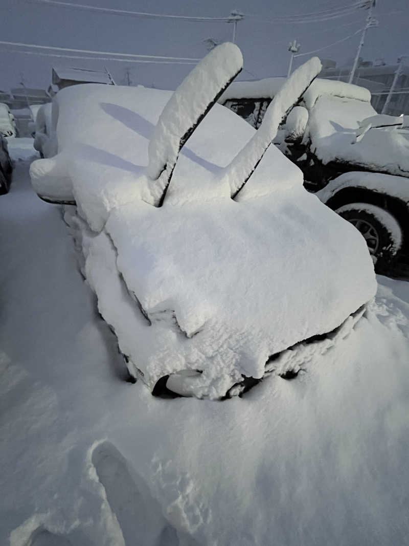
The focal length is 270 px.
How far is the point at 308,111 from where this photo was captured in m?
3.68

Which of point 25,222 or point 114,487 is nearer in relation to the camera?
point 114,487

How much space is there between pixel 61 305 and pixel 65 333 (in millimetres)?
224

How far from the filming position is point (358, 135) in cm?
314

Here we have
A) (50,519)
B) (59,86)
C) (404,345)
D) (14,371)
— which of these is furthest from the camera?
(59,86)

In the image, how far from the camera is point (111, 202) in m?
1.31

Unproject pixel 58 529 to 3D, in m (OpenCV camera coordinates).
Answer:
(-0.49, 0.87, 0.92)

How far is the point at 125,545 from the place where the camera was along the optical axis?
3.04 feet

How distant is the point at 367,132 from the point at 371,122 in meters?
0.12

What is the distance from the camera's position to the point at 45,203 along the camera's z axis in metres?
2.77

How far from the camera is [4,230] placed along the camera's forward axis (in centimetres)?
231

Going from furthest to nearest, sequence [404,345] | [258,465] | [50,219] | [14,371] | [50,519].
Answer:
[50,219]
[404,345]
[14,371]
[258,465]
[50,519]

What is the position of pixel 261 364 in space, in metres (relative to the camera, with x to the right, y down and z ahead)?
(0.23, 0.36, 1.08)

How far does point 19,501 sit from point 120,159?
1.53 meters

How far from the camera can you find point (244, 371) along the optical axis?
1.12 m

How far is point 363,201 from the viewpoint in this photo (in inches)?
117

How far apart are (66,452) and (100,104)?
6.55 feet

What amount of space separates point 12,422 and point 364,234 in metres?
3.36

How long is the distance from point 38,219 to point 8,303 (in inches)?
36.3

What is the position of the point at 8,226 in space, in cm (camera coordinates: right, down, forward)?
(-168, -40, 234)

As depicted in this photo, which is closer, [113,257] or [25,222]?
[113,257]

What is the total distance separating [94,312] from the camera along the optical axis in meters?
1.54
